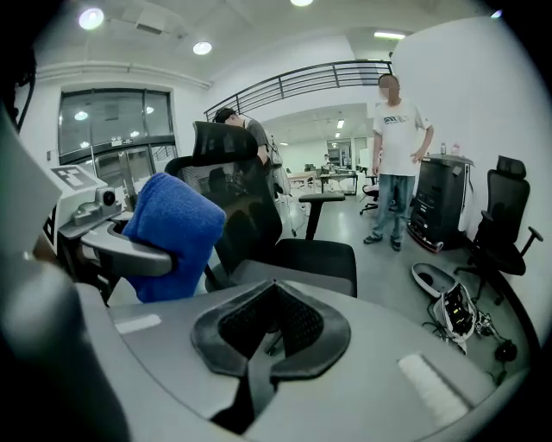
The depth of the spot at pixel (x=357, y=219) exceeds that of the spot at pixel (x=263, y=221) by 1.33m.
The spot at pixel (x=199, y=116) sits 3.75m from the camera.
Of the spot at pixel (x=210, y=132) and the spot at pixel (x=185, y=197), the shallower in depth is the spot at pixel (x=185, y=197).
A string stretched from the spot at pixel (x=199, y=116) to the spot at pixel (x=210, y=132) would measure 5.43m.
In camera coordinates, the spot at pixel (x=307, y=167) has a depth of 5.77m.
The real-world distance between the spot at pixel (x=357, y=219) and the spot at pixel (x=185, y=197) is approximately 2.37m.
The spot at pixel (x=344, y=206) appears at a camera distance of 2.59m.
From the spot at pixel (x=263, y=221) to the spot at pixel (x=344, y=206) it is 2.46m.
